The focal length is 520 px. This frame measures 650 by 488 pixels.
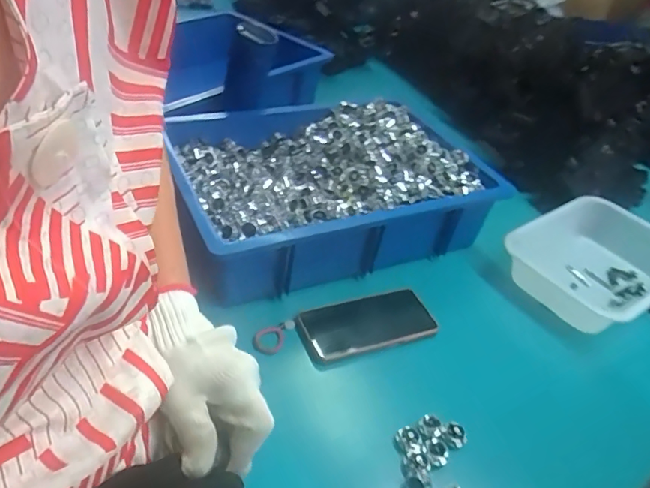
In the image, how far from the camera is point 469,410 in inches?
34.21

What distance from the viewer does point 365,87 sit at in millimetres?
1386

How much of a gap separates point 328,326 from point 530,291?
32.3 cm

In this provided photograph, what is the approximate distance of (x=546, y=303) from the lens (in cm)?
76.8

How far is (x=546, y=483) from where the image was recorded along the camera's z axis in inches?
30.54

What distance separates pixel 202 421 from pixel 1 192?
220 mm

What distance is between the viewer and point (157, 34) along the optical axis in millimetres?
298

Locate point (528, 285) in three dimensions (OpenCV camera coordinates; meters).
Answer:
(0.298, 0.061, 0.780)

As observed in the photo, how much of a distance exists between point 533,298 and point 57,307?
2.326 ft

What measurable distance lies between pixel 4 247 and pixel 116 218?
6.1cm

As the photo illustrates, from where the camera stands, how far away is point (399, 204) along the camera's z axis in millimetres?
763

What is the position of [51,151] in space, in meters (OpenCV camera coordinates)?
(-0.115, -0.039, 0.215)

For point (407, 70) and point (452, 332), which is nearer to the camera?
point (452, 332)

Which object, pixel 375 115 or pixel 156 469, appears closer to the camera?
pixel 156 469

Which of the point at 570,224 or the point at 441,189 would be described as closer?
the point at 441,189

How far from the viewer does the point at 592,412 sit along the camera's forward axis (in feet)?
2.41

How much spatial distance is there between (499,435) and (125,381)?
68.2cm

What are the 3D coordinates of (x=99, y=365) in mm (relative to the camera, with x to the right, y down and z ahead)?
(-142, 76, 324)

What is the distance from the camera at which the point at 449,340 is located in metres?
0.90

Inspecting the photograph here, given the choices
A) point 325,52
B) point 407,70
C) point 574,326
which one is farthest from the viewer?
point 407,70

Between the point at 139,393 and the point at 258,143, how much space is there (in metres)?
0.63

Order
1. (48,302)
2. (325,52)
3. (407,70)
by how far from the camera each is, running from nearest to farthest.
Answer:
(48,302) → (325,52) → (407,70)

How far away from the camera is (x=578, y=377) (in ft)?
2.46
